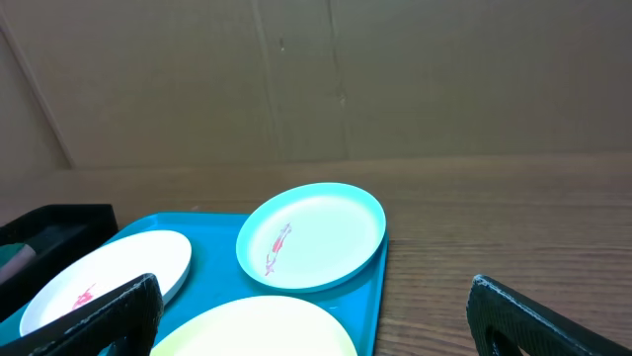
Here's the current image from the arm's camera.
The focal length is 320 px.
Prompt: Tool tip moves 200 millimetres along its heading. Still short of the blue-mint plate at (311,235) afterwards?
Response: Yes.

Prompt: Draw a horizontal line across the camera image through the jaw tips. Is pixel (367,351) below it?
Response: Yes.

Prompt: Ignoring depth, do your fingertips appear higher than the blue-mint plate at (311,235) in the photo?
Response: No.

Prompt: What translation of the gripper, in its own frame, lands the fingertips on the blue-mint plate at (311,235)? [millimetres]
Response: It's 4 millimetres left, 170 millimetres down and 273 millimetres forward.

